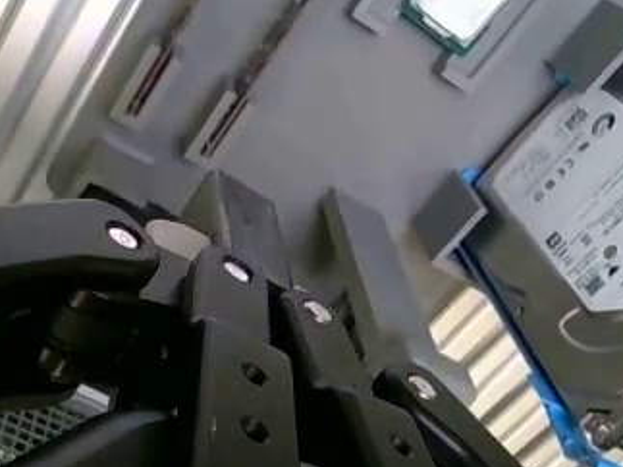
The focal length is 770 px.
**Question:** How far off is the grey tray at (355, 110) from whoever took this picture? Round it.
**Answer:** 14 inches.

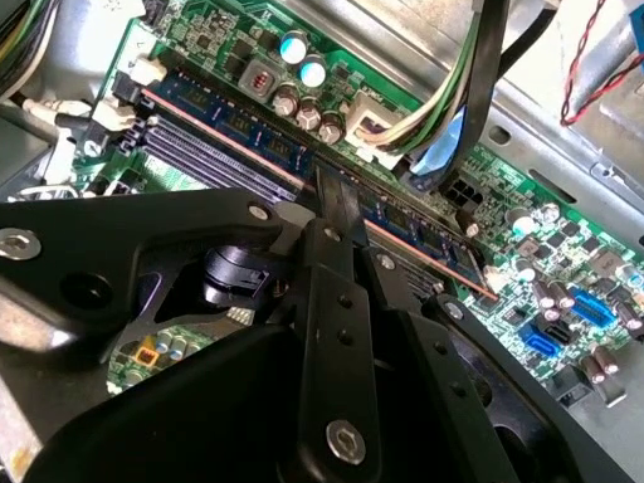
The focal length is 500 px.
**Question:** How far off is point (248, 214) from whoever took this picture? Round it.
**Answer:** 4 inches.

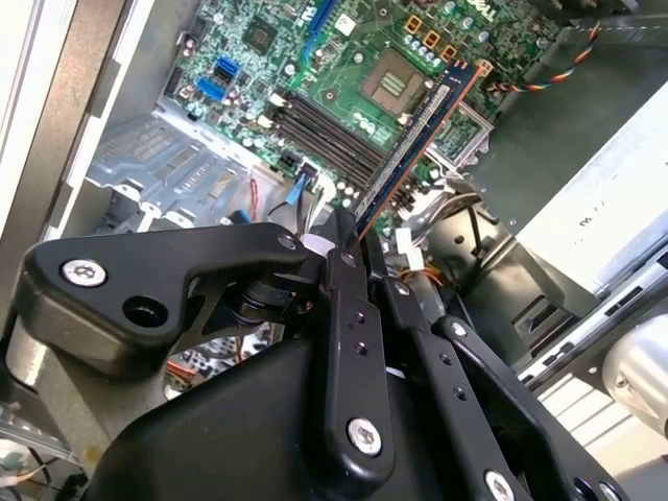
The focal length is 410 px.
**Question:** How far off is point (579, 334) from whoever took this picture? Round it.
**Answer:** 11 inches.

